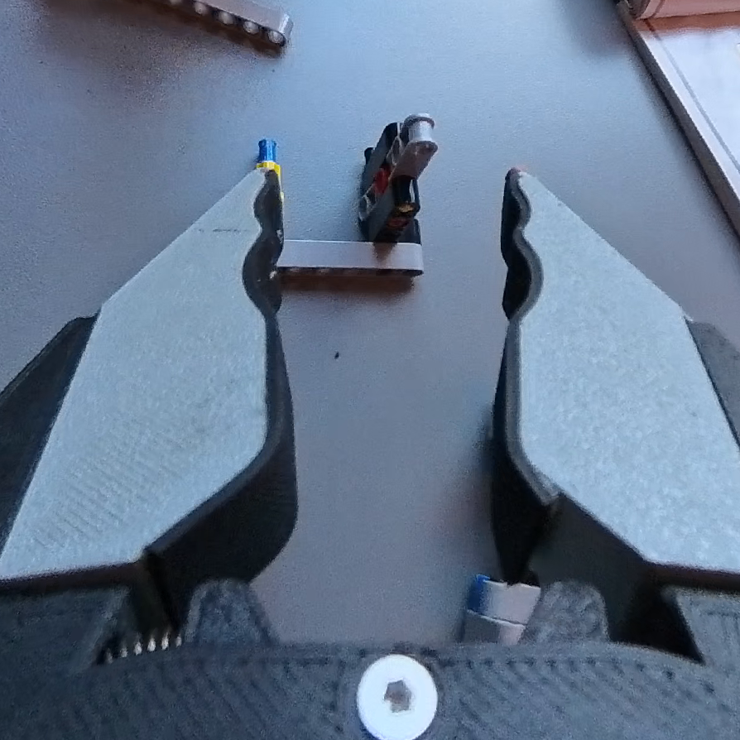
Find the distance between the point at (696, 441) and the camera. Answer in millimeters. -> 77 mm.
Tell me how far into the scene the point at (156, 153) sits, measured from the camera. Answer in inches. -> 7.1 in or so.
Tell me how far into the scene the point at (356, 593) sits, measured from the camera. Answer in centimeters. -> I'd estimate 17.1 cm.
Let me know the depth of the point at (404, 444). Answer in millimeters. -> Maybe 181 mm.
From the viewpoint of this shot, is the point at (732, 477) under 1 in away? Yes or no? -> No.
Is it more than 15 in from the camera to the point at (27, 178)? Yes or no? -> No.
